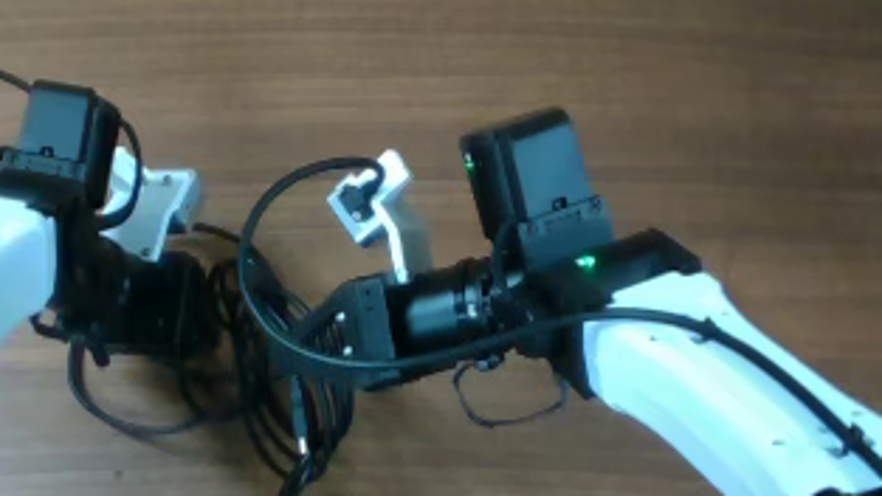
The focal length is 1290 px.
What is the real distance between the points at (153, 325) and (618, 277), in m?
0.325
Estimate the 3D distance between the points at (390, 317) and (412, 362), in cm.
3.4
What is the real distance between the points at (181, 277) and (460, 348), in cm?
19.9
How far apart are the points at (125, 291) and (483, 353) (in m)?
0.230
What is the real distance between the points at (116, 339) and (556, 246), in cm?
30.5
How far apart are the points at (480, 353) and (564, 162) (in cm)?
12.2
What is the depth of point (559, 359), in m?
0.664
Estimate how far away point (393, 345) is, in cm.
72.4
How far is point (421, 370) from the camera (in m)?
0.751
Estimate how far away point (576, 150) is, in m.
0.674
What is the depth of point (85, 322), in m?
0.817
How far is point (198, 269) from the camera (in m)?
0.840
